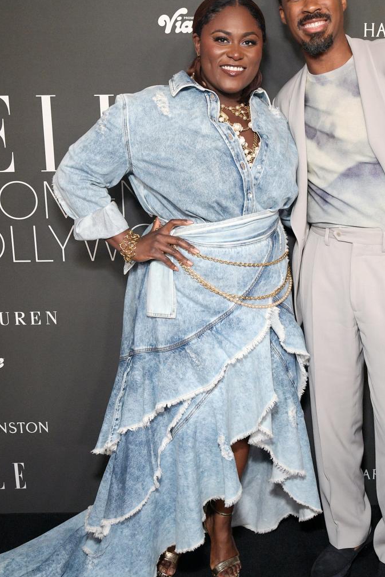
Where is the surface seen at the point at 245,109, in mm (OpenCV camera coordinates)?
(179, -601, 2192)

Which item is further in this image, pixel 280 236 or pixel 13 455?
pixel 13 455

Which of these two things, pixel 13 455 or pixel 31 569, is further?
pixel 13 455

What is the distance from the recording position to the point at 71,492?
2862 millimetres

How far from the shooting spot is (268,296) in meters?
2.21

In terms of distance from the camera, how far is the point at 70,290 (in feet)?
8.77

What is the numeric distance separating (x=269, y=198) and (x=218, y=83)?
1.33 feet

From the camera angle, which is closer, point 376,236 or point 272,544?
point 376,236

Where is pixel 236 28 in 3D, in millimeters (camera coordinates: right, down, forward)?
(138, -810, 2030)

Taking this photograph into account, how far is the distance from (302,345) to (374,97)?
2.84ft

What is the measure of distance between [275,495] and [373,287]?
0.98 meters

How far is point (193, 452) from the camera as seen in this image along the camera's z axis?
7.13ft

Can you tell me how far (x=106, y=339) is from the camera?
107 inches

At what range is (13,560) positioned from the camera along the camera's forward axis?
245 centimetres

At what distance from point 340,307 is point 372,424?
76 cm

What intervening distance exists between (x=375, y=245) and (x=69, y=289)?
47.9 inches

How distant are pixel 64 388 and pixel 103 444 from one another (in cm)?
59

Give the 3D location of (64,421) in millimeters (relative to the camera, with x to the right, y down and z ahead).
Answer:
(-534, 554, 2801)

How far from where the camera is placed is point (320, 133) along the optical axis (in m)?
2.22

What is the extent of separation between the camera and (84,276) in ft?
8.73

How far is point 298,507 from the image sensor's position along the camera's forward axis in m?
2.60
